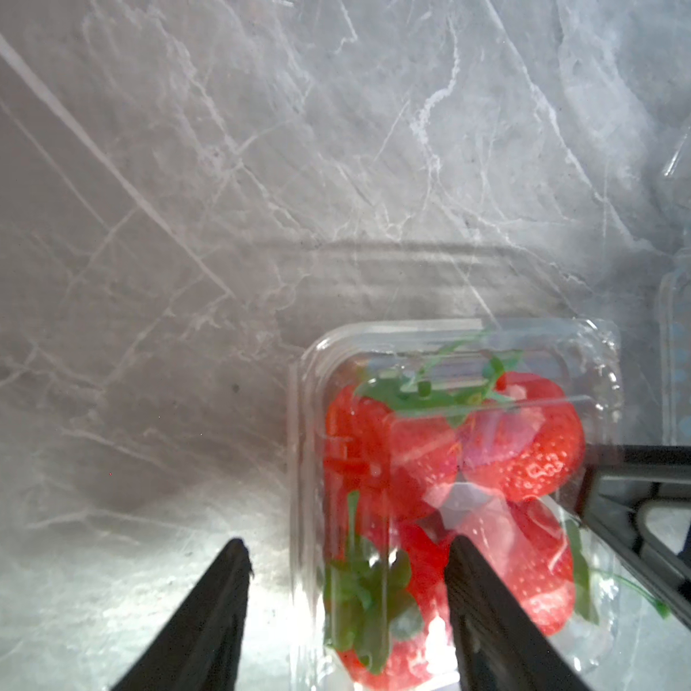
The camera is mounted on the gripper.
how far ahead of the gripper tips is the strawberry at 524,442 along its axis
Use centimetres. Digits only. 2.2
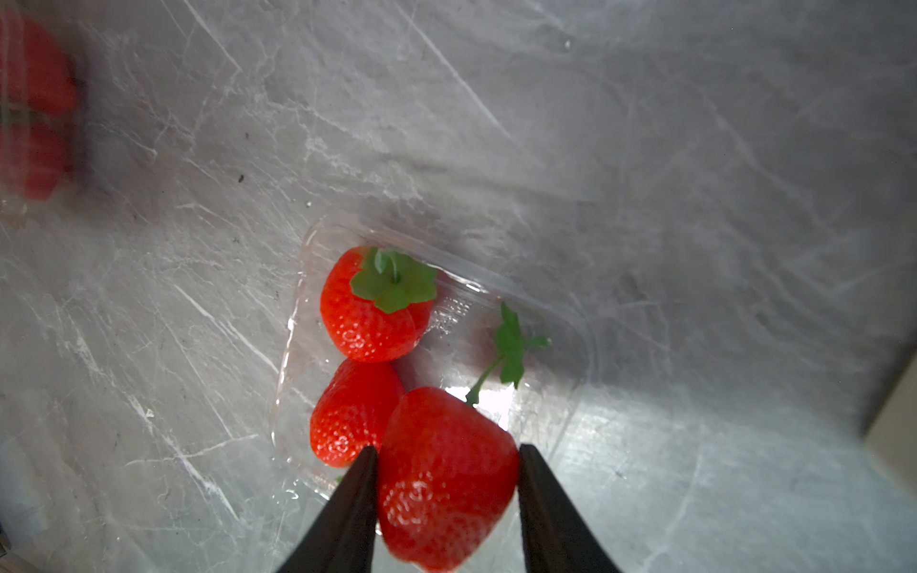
how far ahead of the gripper tips is the container at 453,353 along its axis
Use centimetres. Digits only. 4.5
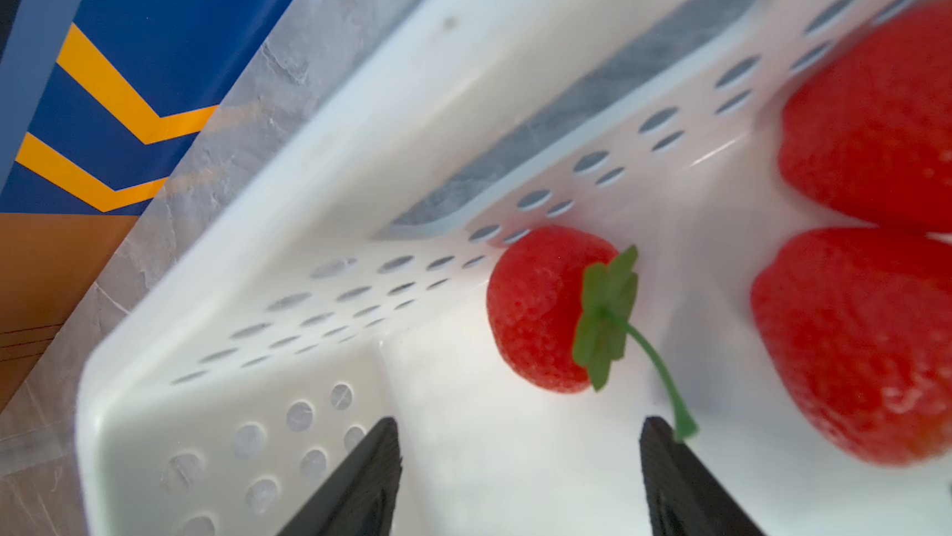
how far ahead of the gripper tips is the white basket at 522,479 along its axis
Use centimetres. Digits only. 1.5
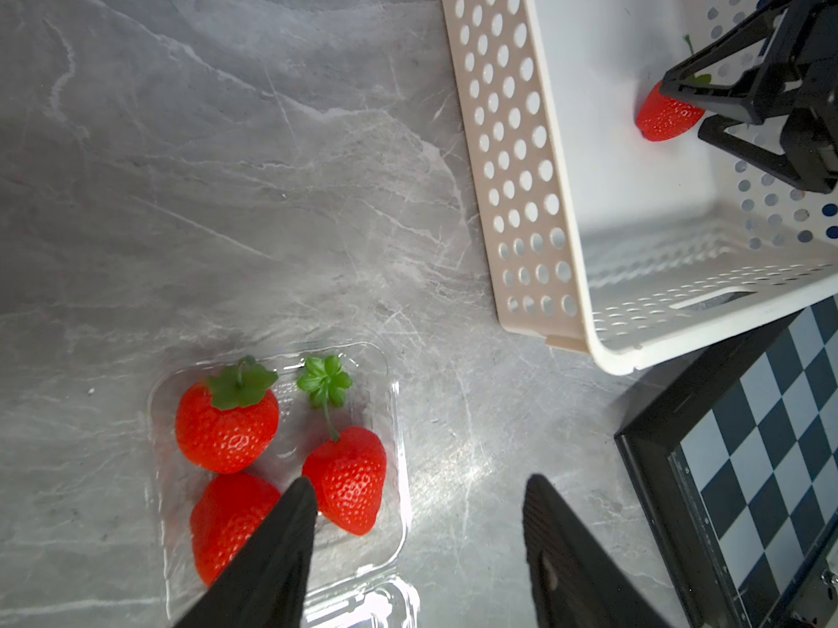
how far ahead of the gripper tips is the one-berry container at 360,593 along its axis
Use centimetres. Digits only. 4.6
